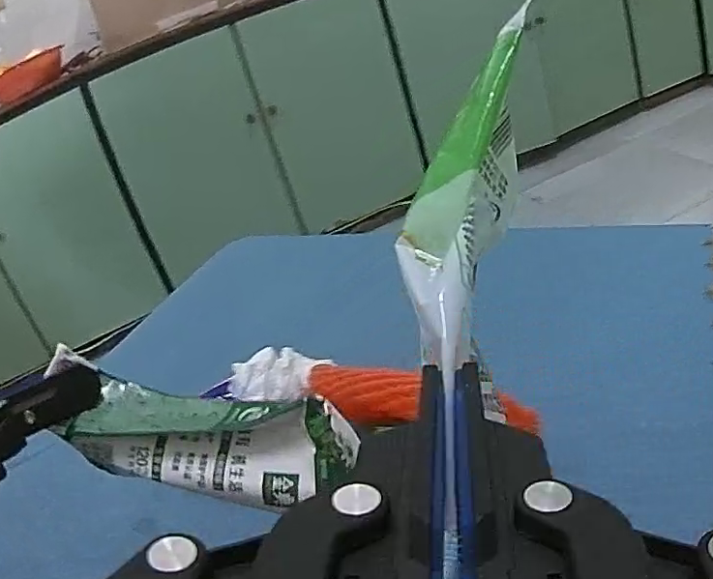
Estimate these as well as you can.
Between pixel (31, 471) and pixel (371, 206), how much farther out is the latter in cm? Return JSON.
Answer: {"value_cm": 138.1}
Not the pixel distance, the real one: how far is pixel (314, 282) from pixel (102, 553) in cm? Return JSON.
Answer: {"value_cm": 32.6}
i need the depth for pixel (168, 119)
Use cm. Return JSON.
Answer: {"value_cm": 153.2}
Which is further into the scene, pixel (102, 553) or pixel (314, 282)? Return JSON.
Answer: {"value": "pixel (314, 282)"}
